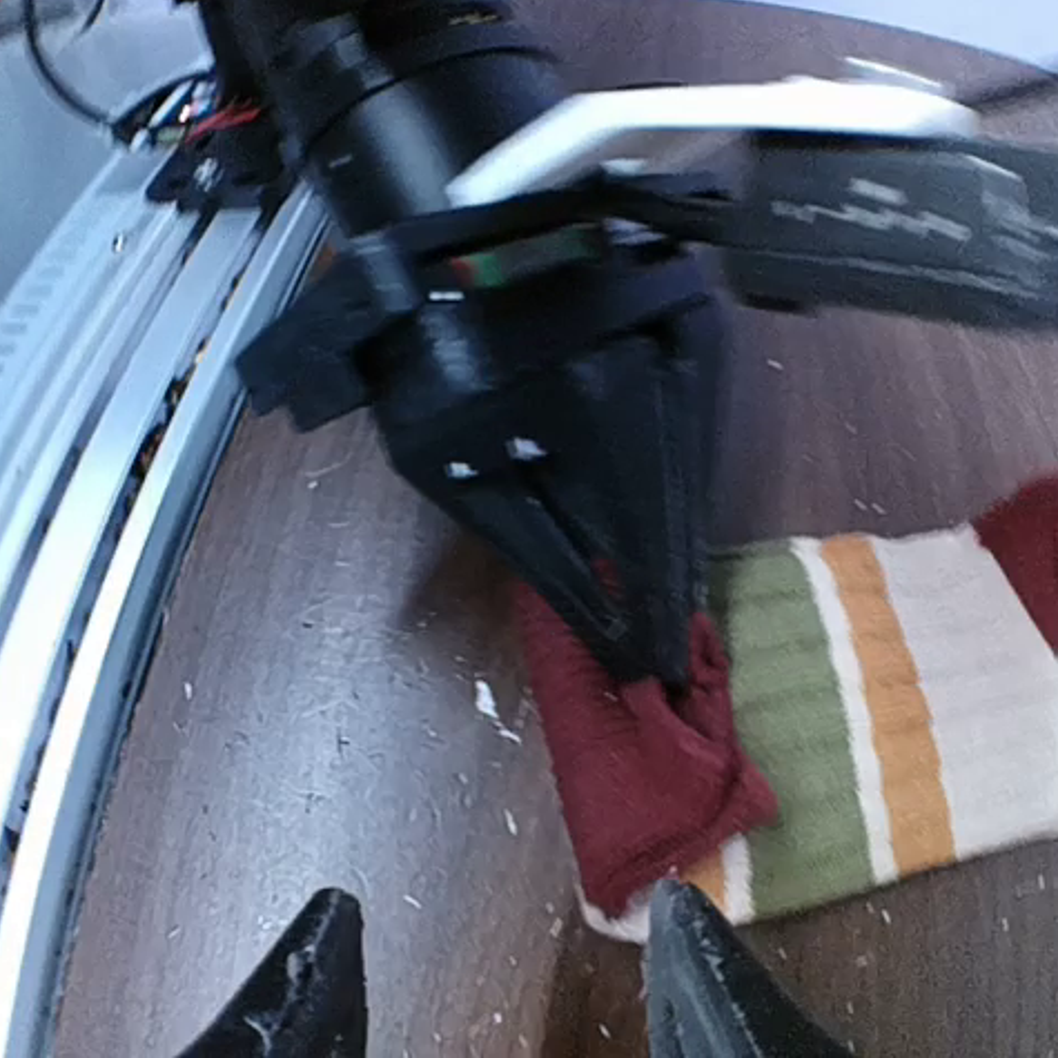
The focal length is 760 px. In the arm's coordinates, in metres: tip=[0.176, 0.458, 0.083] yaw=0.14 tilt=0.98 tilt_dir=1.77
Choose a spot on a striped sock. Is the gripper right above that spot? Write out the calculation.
Striped sock: pixel (952, 696)
Spot straight below the gripper: (530, 935)
Offset right in the image: about 0.106 m
Offset up in the image: about 0.045 m
Image right, in the arm's axes = (cos(yaw), sin(yaw)) = (cos(0.14), sin(0.14)) = (0.990, 0.140)
Image up, in the arm's axes = (-sin(yaw), cos(yaw)) = (-0.140, 0.990)
Move = offset right * image right + offset up * image up = 0.106 * (0.990, 0.140) + 0.045 * (-0.140, 0.990) = (0.099, 0.059) m
Target = tip + move = (0.176, 0.458) + (0.099, 0.059) = (0.275, 0.517) m
Distance to move = sqrt(0.099^2 + 0.059^2) = 0.115 m
Lined up (within 0.02 m)? 0.115 >= 0.02, so no
